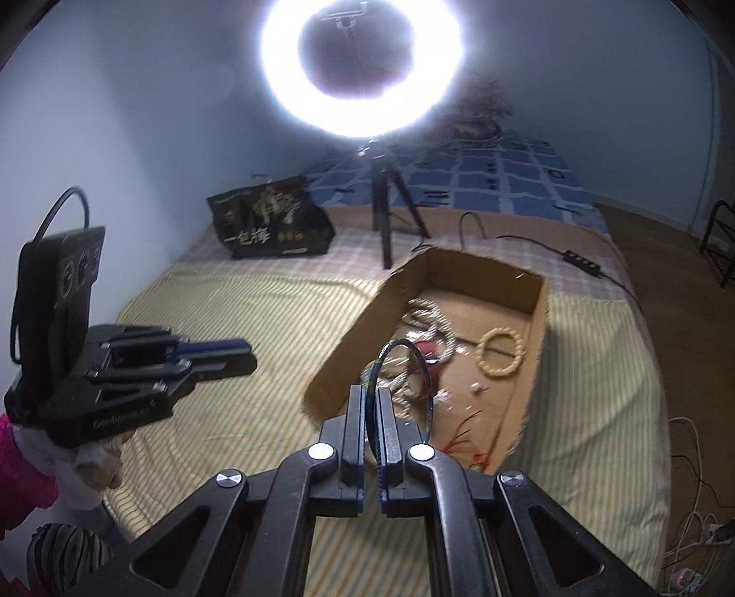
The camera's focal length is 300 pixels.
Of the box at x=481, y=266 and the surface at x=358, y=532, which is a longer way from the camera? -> box at x=481, y=266
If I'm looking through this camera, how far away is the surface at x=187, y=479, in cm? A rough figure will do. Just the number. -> 24
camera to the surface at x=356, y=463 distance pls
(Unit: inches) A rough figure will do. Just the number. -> 3
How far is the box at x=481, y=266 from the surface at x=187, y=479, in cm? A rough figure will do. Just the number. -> 44
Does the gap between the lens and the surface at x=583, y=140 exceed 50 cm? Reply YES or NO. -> YES
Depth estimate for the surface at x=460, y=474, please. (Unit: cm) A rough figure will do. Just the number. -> 6
